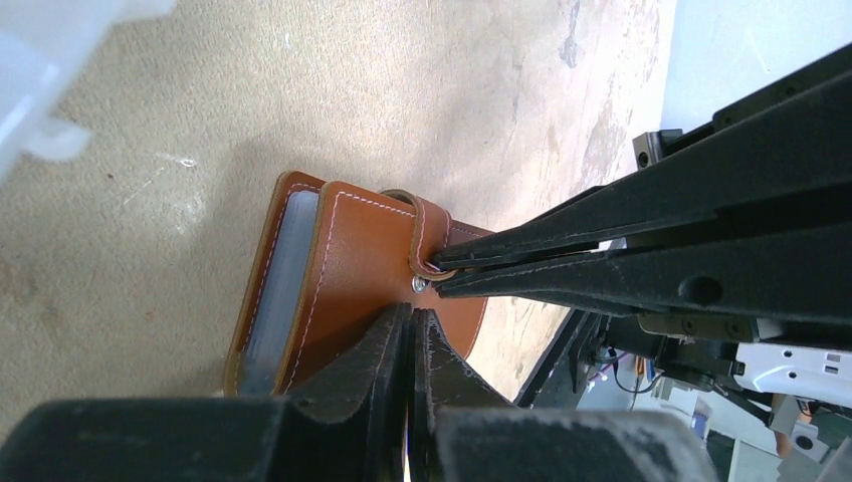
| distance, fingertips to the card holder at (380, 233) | 3.2 centimeters |
